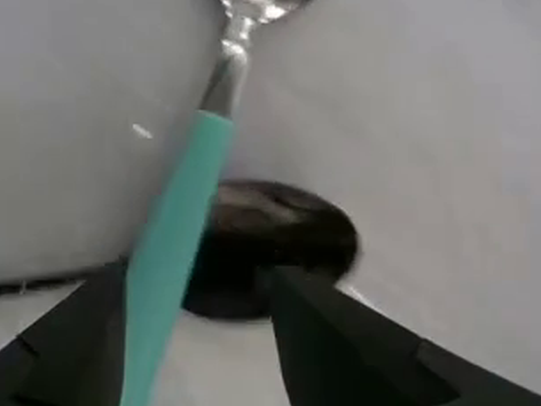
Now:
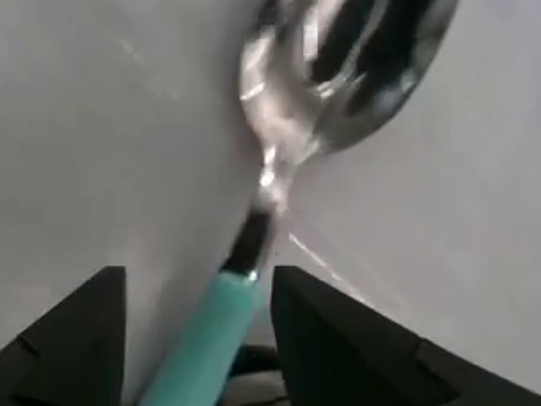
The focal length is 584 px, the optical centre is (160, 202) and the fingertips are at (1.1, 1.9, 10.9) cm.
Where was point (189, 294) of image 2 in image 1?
[173, 142]
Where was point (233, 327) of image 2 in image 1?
[212, 158]
